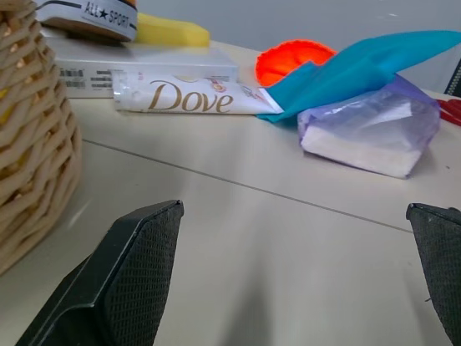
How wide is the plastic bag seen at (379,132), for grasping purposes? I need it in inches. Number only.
2.4
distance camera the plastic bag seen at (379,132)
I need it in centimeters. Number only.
25.5
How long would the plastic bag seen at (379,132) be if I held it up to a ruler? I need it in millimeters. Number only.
97
